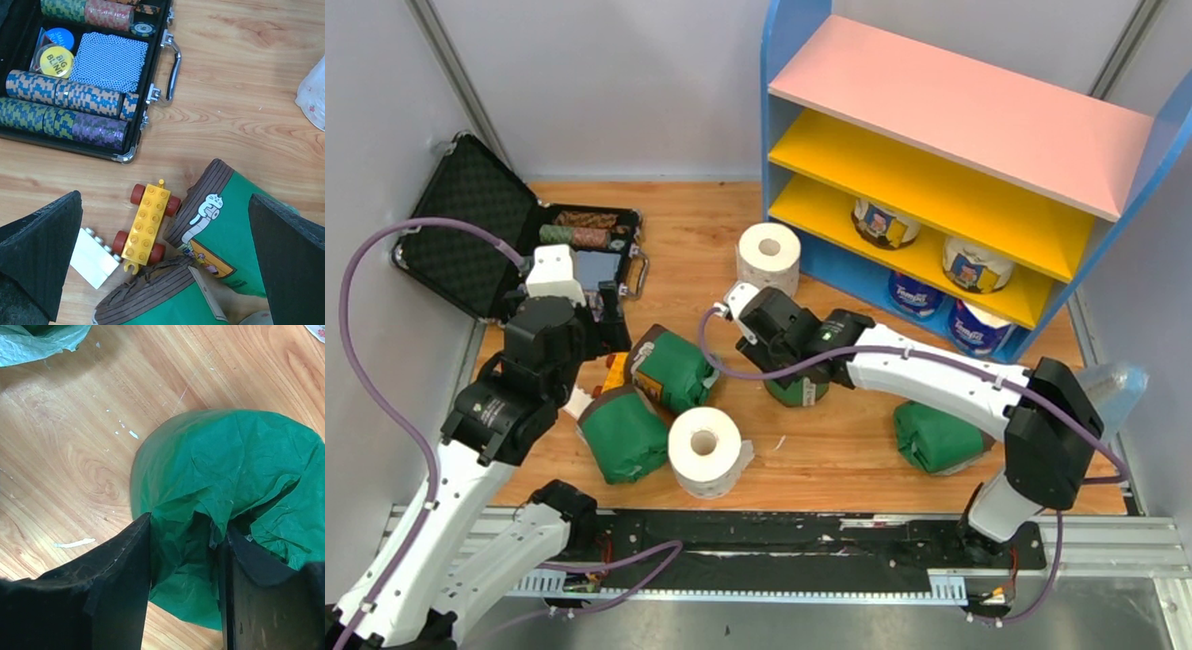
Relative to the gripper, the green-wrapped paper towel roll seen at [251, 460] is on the right.
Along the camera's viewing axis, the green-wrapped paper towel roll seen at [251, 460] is 122 mm out.
